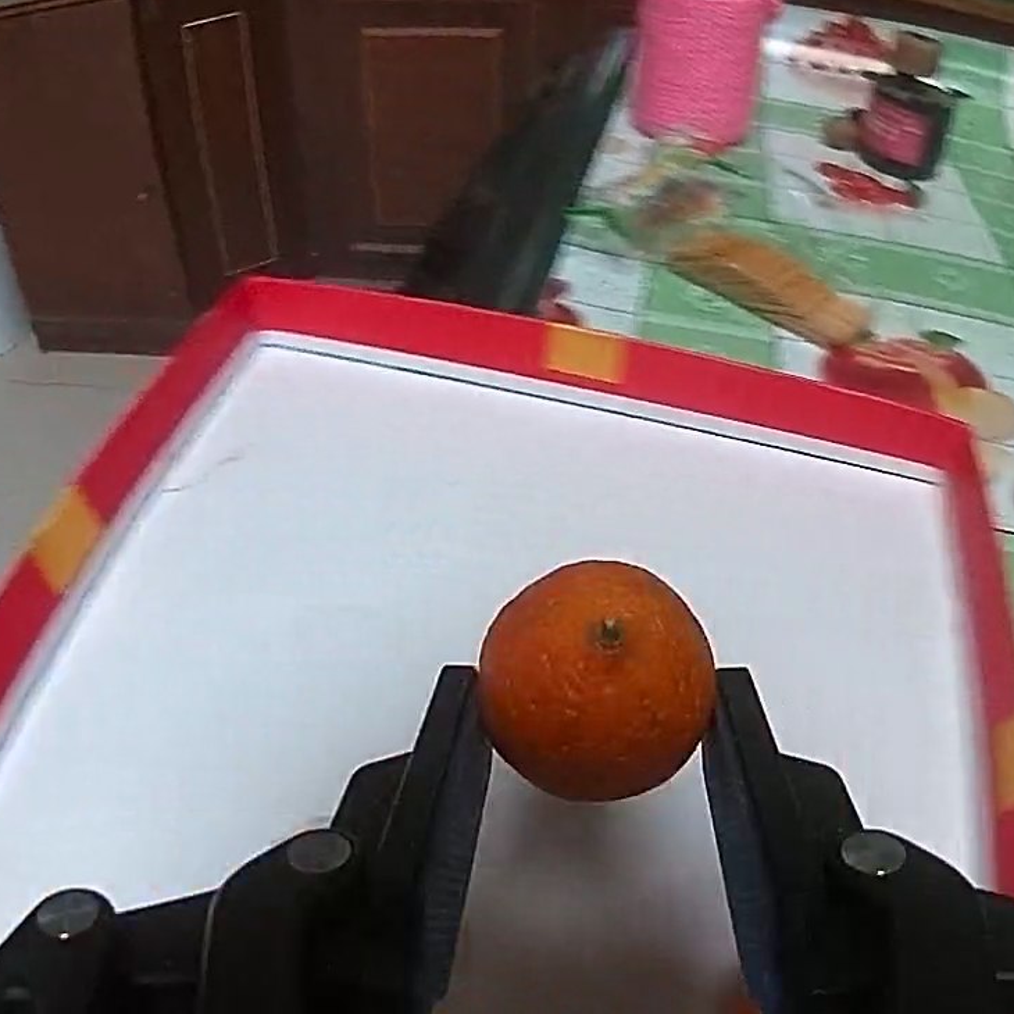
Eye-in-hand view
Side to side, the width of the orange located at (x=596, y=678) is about 3 cm.
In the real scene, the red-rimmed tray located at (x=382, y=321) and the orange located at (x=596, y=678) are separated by 21 cm, point to point.
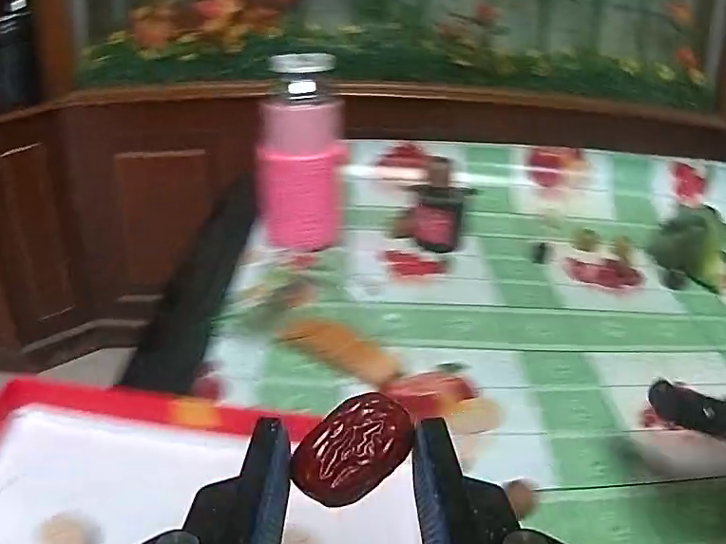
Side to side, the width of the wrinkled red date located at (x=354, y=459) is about 2 cm.
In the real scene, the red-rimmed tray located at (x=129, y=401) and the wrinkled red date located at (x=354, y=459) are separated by 26 cm, point to point.
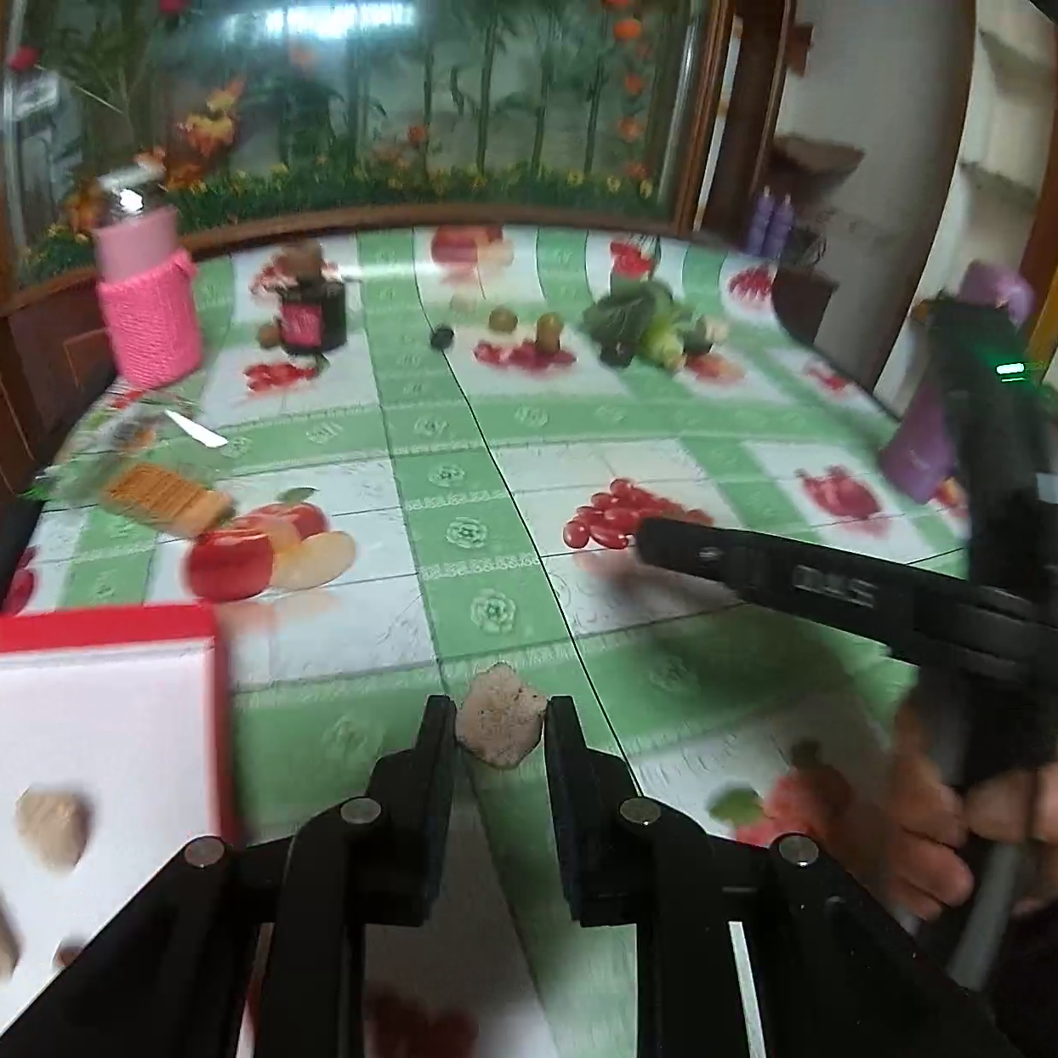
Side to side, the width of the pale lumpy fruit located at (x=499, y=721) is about 2 cm.
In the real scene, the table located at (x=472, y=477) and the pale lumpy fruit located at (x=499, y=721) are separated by 19 cm, point to point.
